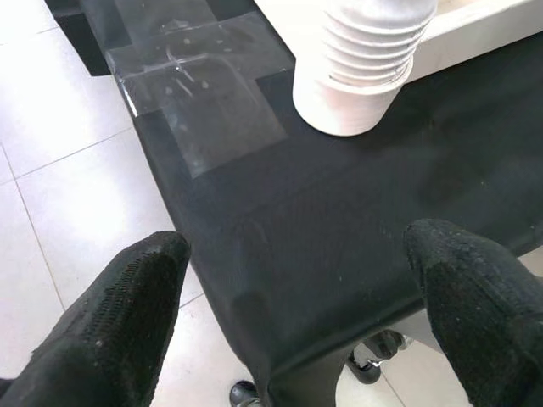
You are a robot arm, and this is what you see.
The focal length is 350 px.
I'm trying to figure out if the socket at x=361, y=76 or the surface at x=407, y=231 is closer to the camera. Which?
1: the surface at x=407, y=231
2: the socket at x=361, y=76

1

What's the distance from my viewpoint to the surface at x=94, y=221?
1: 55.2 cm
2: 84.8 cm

2

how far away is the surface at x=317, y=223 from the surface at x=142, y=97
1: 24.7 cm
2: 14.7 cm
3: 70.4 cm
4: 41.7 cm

2

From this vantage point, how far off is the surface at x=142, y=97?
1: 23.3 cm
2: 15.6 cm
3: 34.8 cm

1

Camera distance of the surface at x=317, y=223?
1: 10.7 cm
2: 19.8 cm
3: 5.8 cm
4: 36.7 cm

2

